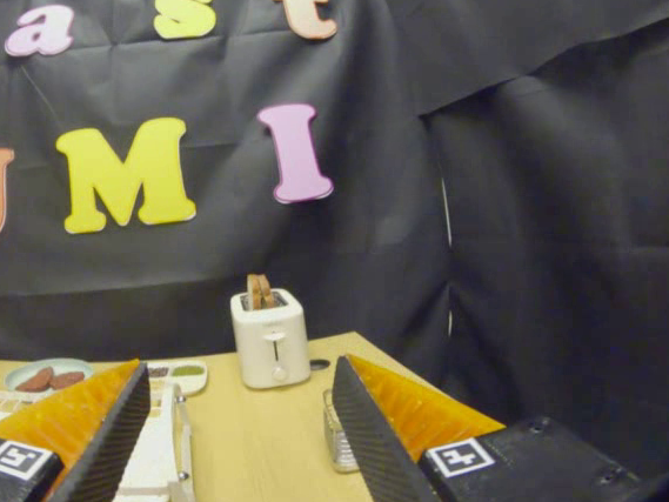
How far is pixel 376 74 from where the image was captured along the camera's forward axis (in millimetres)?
1031

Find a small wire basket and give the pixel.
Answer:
[338, 435]

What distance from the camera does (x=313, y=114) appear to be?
973mm

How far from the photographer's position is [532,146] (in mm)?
750

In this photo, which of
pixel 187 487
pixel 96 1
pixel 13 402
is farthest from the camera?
pixel 96 1

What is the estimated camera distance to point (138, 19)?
2.528ft

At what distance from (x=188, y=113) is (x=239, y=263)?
0.471 m

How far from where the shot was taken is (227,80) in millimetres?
895

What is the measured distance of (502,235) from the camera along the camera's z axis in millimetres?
903

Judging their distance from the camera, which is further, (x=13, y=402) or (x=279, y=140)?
(x=279, y=140)

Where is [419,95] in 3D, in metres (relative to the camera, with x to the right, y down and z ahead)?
(0.286, -0.530, 1.061)

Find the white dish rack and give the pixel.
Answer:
(158, 464)

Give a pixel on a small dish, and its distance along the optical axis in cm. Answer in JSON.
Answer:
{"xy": [181, 373], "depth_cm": 66.1}

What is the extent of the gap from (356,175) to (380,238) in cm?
20.9

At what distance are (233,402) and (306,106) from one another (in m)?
0.849

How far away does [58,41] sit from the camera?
0.680 m

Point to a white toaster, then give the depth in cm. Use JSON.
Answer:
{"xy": [269, 337], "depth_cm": 62.0}

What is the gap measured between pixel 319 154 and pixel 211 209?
1.099 ft

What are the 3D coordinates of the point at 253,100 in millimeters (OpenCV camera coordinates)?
(-203, -461, 923)

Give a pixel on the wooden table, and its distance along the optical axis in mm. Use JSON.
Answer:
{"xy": [258, 488], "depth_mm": 346}

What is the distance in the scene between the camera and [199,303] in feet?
2.967

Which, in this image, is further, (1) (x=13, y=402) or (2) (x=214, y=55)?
(2) (x=214, y=55)
